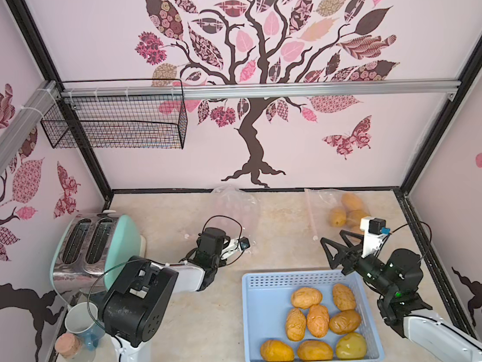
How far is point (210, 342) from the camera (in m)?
0.870
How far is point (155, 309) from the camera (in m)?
0.523
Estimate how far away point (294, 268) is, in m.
1.016
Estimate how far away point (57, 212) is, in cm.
95.9
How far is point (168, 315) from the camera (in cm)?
92.4
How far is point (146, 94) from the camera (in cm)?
91.2
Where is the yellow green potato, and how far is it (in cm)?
(352, 343), 82.2 cm
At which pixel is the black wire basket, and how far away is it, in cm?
(151, 121), 80.3 cm
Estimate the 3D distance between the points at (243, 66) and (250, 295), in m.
0.674
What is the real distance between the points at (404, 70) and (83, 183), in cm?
110.8
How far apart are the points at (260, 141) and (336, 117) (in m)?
0.268
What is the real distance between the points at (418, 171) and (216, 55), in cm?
84.4
